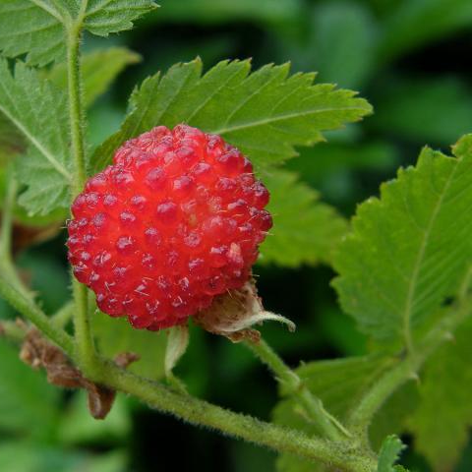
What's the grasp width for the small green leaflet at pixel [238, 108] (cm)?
1.2 cm
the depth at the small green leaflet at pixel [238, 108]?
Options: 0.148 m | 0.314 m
0.148 m
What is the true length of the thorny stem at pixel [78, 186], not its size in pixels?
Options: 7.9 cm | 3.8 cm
3.8 cm
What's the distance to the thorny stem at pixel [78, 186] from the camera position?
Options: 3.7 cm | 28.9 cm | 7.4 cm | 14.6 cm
14.6 cm
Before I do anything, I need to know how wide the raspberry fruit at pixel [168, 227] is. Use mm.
20 mm
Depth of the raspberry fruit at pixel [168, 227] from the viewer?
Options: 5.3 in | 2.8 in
5.3 in
